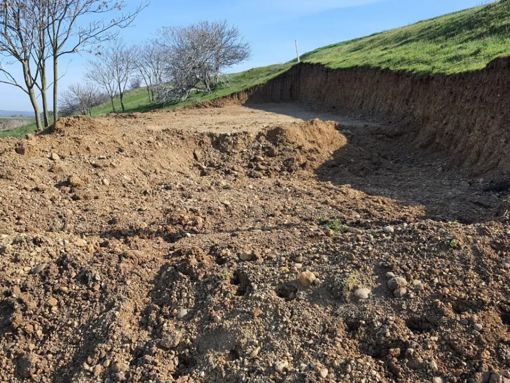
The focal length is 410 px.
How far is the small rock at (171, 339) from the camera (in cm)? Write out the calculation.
Endpoints: (159, 340), (181, 340)
Real span: about 18.3 cm
Span in pixels = 181 - 159 = 22 px
Distance from the camera = focal length * real span / span in pixels = 410 * 18.3 / 22 = 341.0 cm
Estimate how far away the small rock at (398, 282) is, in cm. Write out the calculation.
Endpoints: (386, 284), (406, 280)
Real span: about 17.2 cm
Span in pixels = sqrt((406 - 386)^2 + (284 - 280)^2) = 20 px
Distance from the camera = focal length * real span / span in pixels = 410 * 17.2 / 20 = 352.6 cm
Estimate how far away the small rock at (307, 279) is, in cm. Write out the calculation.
Endpoints: (297, 278), (316, 278)
Real span: about 16.8 cm
Span in pixels = 316 - 297 = 19 px
Distance from the camera = focal length * real span / span in pixels = 410 * 16.8 / 19 = 362.5 cm
